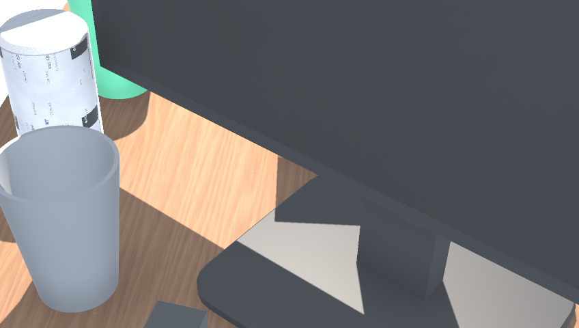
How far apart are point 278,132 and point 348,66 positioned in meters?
0.087

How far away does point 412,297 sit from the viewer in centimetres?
54.3

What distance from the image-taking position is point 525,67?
1.293ft

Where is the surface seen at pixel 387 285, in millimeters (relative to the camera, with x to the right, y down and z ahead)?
(67, 83, 551)

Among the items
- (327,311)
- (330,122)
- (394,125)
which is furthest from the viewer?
(327,311)

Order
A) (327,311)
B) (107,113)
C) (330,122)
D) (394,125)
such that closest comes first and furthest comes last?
1. (394,125)
2. (330,122)
3. (327,311)
4. (107,113)

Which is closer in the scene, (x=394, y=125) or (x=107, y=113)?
(x=394, y=125)

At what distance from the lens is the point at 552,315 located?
0.533 m

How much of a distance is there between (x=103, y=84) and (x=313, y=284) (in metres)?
0.300

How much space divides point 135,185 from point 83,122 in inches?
2.54

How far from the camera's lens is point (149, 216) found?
615 mm

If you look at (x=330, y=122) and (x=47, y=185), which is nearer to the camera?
(x=330, y=122)

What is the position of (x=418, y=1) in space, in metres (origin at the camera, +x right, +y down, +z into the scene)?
(0.066, -0.084, 0.414)

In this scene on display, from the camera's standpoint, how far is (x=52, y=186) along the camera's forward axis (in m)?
0.542

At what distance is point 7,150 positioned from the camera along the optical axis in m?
0.506

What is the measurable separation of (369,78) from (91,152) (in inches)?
7.56

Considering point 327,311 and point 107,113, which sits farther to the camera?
point 107,113

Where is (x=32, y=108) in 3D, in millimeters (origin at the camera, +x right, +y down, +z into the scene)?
(-191, -41, 599)

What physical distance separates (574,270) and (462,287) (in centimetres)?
12.3

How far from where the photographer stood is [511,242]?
0.454m

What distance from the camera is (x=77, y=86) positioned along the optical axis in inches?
23.62

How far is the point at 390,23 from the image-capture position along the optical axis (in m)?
0.433

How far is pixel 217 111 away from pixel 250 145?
12.8cm
